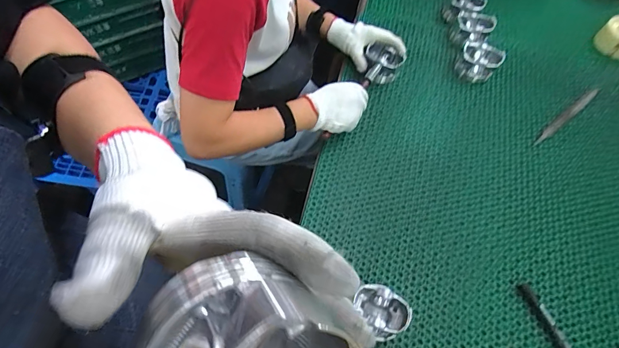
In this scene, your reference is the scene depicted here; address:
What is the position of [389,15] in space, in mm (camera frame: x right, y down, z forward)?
(185, -379, 929)

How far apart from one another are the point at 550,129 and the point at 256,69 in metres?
0.595

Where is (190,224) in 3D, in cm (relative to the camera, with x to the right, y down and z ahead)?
(-5.7, 2.4, 16.7)

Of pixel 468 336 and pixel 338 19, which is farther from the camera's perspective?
pixel 338 19

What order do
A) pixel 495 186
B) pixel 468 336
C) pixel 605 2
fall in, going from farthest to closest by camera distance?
pixel 605 2, pixel 495 186, pixel 468 336

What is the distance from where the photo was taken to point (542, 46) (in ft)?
3.066

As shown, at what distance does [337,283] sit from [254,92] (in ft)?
1.867

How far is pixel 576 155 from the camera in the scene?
0.761 metres

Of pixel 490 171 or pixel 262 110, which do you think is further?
pixel 490 171

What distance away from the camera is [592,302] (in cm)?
62.0

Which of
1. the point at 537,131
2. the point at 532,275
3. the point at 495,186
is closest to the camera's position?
the point at 532,275

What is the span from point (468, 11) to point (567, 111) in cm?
30.5

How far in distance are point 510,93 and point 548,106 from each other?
77mm

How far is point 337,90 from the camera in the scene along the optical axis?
0.672 metres

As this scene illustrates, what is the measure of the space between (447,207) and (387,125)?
0.200 m

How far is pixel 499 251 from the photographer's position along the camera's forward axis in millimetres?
645

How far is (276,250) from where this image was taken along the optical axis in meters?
0.151

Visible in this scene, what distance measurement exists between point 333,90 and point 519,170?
0.383 m

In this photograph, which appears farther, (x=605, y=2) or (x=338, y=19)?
(x=605, y=2)

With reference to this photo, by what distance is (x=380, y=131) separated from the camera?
0.756 meters

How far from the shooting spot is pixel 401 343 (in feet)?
1.805

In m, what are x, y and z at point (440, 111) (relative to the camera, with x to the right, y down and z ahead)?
(0.261, -0.125, 0.787)

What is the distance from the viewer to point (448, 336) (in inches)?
22.22
